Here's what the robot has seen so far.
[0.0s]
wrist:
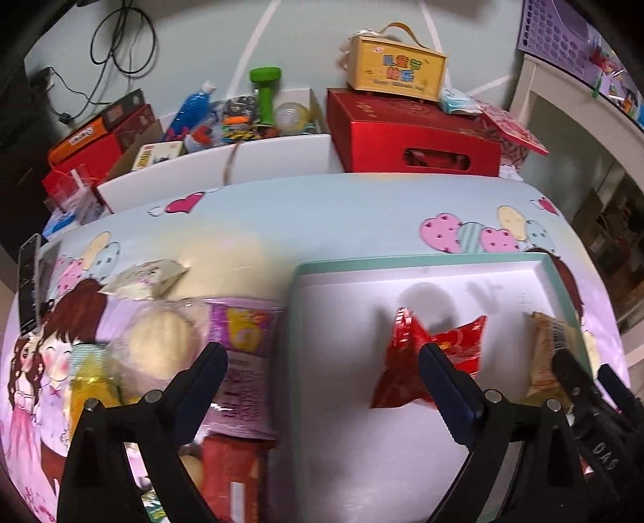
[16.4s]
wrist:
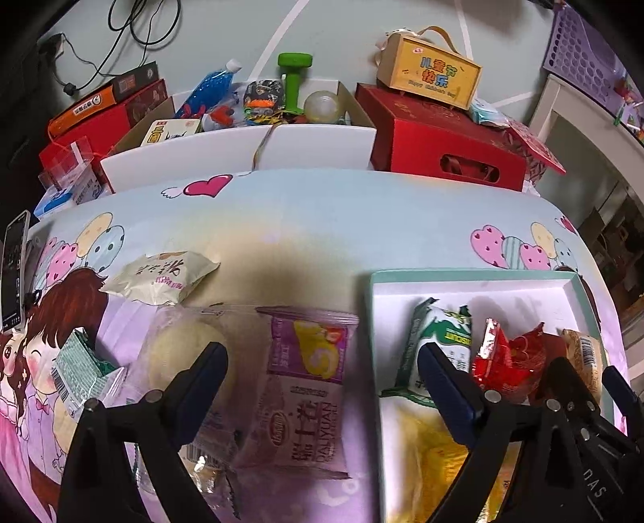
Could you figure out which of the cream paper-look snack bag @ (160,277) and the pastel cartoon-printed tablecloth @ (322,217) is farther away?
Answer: Farther: the pastel cartoon-printed tablecloth
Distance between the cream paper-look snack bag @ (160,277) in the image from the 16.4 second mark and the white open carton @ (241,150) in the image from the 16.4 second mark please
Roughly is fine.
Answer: Approximately 208 mm.
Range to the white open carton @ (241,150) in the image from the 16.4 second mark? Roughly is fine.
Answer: Its depth is about 275 mm.
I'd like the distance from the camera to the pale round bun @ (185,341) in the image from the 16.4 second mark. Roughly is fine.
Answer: The pale round bun @ (185,341) in the image from the 16.4 second mark sits about 116 mm away.
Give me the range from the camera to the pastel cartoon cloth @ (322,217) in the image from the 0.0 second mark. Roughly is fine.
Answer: 270 mm.
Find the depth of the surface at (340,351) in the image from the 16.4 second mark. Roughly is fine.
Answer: Approximately 137 mm.
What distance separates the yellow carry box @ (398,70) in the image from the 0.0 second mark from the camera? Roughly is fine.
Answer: 368 mm or so.
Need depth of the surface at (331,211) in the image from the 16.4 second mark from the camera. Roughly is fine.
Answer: Around 236 mm.
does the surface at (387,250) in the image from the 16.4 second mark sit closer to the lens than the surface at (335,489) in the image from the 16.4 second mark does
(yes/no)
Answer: no
